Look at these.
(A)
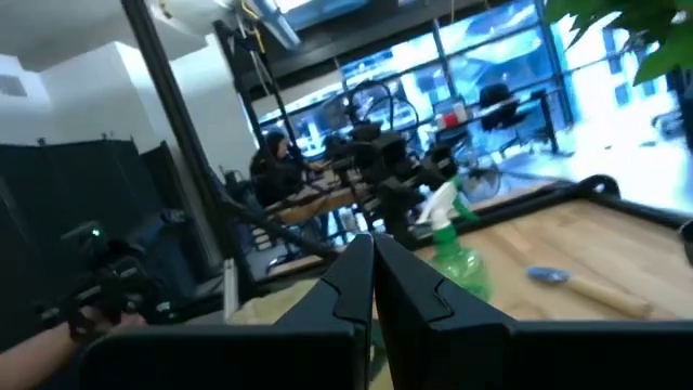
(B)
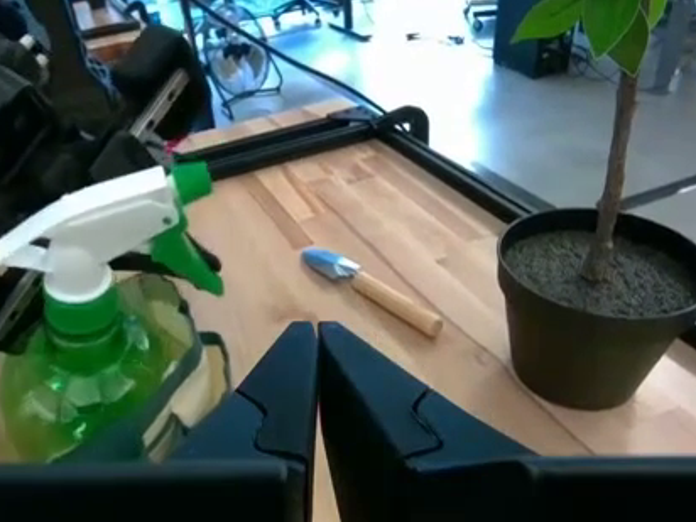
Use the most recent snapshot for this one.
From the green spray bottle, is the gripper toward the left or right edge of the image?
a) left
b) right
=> b)
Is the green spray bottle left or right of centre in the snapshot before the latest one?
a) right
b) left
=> a)
